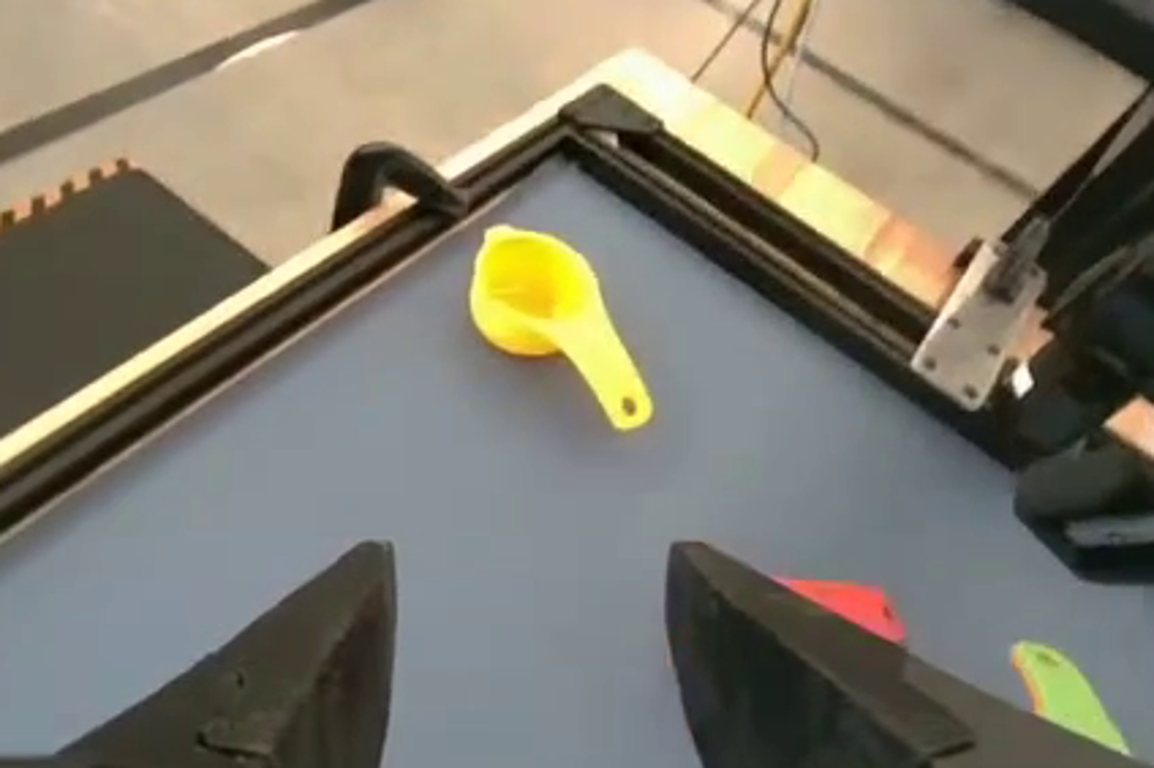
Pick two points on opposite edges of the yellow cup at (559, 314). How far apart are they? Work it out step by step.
True size ≈ 11.0 cm
Opposite edges: (478, 259), (636, 366)
Apparent size = √((636 − 478)² + (366 − 259)²) = 191 px
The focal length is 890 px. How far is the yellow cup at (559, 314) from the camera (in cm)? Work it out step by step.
Distance from the camera = focal length × true size / apparent size = 890 × 11.0 / 191 = 51.3 cm
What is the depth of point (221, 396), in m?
0.46
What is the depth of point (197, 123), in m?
1.93
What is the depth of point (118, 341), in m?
1.50
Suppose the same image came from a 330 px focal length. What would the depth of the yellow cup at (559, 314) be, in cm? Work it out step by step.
Distance from the camera = focal length × true size / apparent size = 330 × 11.0 / 191 = 19.0 cm
